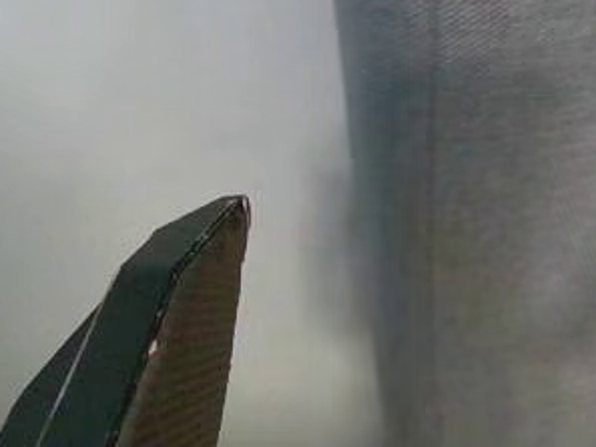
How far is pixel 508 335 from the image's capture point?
0.863 ft

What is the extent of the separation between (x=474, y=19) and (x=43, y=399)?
10.9 cm

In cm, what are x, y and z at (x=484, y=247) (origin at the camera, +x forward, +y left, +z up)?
(22.0, -5.0, -0.7)

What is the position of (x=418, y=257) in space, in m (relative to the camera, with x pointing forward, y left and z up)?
(0.227, -0.033, -0.009)

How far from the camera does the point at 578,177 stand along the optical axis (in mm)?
197

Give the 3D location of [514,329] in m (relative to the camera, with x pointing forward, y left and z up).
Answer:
(0.259, -0.068, -0.034)

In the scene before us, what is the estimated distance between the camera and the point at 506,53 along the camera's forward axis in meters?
0.16

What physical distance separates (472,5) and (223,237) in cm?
7.6

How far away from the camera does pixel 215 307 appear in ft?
0.33

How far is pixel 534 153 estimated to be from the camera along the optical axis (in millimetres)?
189

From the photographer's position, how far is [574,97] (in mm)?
174

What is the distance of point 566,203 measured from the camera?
206mm

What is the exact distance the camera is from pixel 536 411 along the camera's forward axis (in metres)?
0.32

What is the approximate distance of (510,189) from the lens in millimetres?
199
